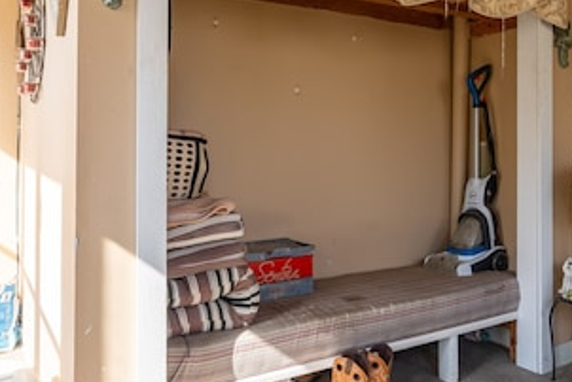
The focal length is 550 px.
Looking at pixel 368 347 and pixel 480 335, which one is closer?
pixel 368 347

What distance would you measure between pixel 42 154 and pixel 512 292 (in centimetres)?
235

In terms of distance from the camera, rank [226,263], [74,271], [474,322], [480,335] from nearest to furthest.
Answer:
[74,271] < [226,263] < [474,322] < [480,335]

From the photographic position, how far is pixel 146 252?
178cm

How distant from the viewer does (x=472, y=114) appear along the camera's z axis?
11.1 feet

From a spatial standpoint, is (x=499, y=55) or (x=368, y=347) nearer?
(x=368, y=347)

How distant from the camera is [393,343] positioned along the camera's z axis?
8.13 ft

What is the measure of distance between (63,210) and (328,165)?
1632 mm

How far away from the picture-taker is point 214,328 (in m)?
2.11

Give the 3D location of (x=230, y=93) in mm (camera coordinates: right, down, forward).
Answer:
(-282, -509, 2810)

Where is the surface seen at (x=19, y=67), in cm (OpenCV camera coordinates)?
(-144, -68, 299)

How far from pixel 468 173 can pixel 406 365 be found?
4.14 ft

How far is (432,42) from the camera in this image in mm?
3408

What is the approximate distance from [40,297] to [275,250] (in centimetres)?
103

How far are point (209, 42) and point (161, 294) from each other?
1.43 metres

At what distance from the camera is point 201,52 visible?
2713 millimetres

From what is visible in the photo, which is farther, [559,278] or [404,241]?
[404,241]

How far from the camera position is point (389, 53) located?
3272 mm

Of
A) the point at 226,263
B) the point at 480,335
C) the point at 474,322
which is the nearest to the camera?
the point at 226,263

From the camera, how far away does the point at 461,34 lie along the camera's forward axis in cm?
339

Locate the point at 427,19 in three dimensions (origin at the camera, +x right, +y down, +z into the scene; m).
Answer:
(0.89, -1.08, 3.35)

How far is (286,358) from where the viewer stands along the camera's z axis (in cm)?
219

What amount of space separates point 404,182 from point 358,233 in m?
0.45
